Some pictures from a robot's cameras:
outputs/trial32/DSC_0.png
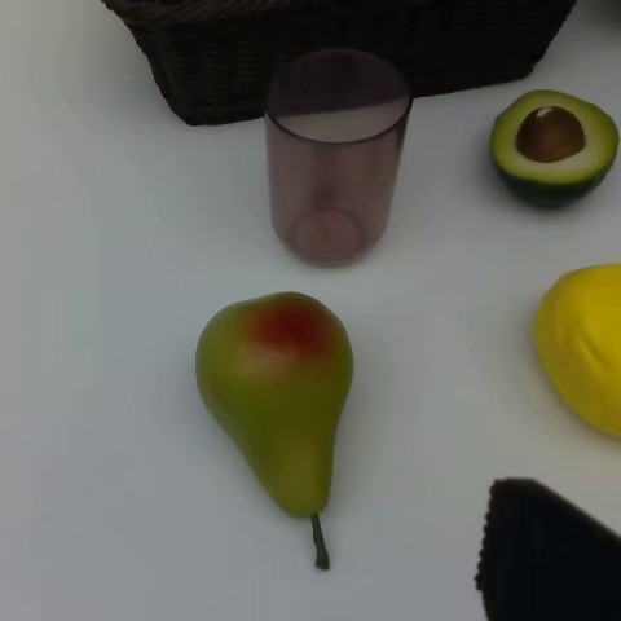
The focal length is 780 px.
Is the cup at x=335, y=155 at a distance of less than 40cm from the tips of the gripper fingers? Yep.
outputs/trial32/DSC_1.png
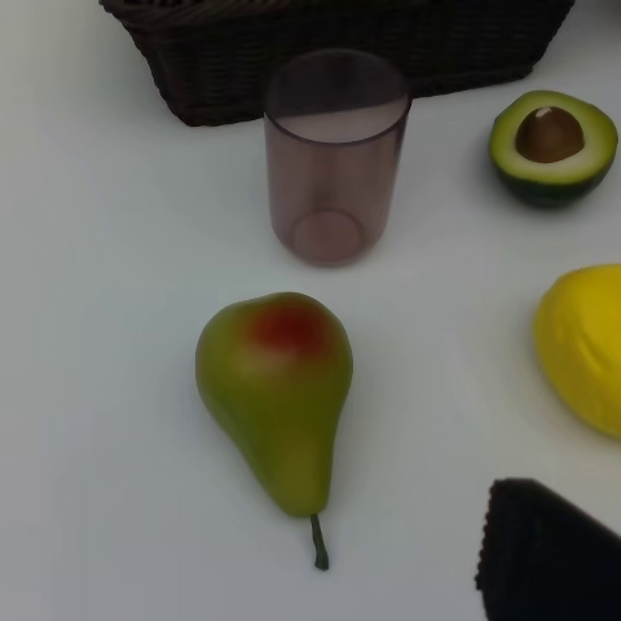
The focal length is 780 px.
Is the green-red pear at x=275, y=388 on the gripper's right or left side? Relative to the end effector, the green-red pear at x=275, y=388 falls on the right.
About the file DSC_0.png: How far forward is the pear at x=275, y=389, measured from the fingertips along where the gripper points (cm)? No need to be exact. Only counting the approach direction, the pear at x=275, y=389 is forward of the fingertip plane by 19cm.
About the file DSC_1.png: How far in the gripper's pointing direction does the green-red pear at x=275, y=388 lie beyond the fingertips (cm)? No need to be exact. For the fingertips to be even with the green-red pear at x=275, y=388, the arm must advance 19cm.
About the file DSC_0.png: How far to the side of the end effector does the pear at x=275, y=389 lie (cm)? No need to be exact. I need to move sideways to line up with the pear at x=275, y=389, and the move is 2cm to the right.
